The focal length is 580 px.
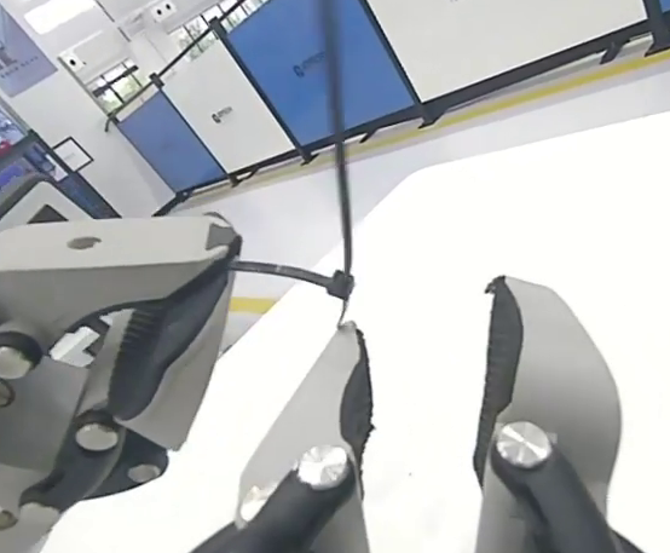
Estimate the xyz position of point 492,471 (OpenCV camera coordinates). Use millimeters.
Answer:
(26, 30, 80)

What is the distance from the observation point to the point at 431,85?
10.107 ft

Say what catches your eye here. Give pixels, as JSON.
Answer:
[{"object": "zip tie", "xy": [335, 86]}]

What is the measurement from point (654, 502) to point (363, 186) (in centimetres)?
284.5

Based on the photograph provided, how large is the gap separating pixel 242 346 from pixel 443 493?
34.4cm

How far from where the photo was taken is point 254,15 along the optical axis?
11.883ft

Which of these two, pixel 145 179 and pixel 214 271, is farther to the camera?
pixel 145 179

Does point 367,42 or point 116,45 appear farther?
point 116,45

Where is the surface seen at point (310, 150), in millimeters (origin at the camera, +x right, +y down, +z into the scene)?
(-94, -884, 4090)

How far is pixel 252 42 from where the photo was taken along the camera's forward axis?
3805 mm

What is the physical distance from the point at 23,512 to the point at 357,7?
3291 millimetres

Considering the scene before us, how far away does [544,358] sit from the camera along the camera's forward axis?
0.308ft

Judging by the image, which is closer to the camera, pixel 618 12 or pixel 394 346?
pixel 394 346

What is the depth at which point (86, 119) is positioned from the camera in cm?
487.4

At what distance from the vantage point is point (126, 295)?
0.12 m

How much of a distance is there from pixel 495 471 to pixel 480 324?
0.30 m

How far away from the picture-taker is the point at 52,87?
4737 mm

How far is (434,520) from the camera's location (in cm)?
25.8
